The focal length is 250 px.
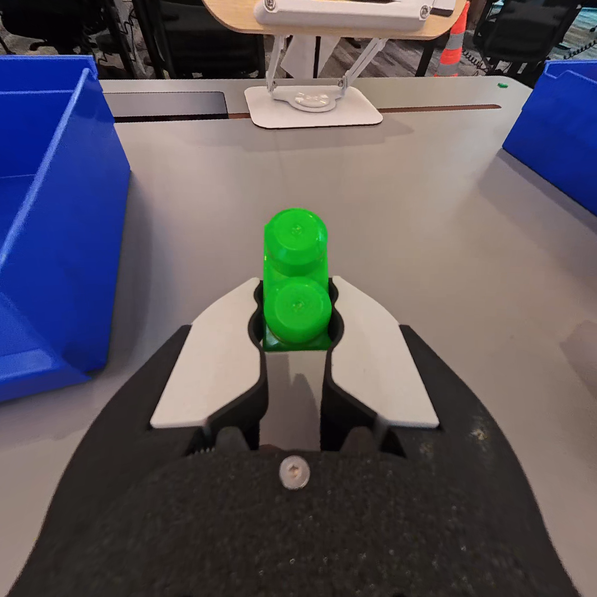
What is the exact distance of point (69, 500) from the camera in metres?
0.049

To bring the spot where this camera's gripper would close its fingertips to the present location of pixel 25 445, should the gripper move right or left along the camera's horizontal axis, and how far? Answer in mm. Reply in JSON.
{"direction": "left", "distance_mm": 165}

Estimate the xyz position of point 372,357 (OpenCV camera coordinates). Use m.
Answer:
(0.023, 0.019, 0.080)

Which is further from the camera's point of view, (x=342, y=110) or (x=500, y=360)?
(x=342, y=110)

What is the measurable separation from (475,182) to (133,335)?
0.442 m

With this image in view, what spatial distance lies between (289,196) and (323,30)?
20.4 centimetres

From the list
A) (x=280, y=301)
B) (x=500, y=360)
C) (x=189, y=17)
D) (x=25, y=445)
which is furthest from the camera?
(x=189, y=17)

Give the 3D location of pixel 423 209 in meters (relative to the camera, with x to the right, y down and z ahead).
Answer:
(0.152, -0.108, 0.305)

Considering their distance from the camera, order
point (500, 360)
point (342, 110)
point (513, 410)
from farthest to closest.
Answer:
point (342, 110) → point (500, 360) → point (513, 410)

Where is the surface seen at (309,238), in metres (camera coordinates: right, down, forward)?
(0.005, -0.025, 0.102)

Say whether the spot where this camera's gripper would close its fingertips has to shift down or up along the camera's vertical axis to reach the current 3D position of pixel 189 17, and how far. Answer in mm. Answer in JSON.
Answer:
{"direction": "up", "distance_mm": 1221}

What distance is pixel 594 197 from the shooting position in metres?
0.312

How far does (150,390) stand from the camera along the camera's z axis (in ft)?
0.227

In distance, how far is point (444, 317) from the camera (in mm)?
221

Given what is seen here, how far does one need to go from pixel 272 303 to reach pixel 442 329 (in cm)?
18.0

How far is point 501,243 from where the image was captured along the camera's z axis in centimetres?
27.8

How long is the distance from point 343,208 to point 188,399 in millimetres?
279

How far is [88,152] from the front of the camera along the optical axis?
0.646 ft

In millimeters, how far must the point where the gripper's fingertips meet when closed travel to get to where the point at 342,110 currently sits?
446

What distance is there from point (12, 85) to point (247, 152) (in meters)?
0.230

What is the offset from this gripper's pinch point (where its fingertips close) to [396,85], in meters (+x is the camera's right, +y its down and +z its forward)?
(0.210, -0.446, 0.393)

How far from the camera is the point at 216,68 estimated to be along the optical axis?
127.0 centimetres

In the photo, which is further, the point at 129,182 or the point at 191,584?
the point at 129,182

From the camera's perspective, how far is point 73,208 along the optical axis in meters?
0.161

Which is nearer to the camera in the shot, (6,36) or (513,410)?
(513,410)

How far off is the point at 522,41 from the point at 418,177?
2.824 metres

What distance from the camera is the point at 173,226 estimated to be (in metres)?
0.264
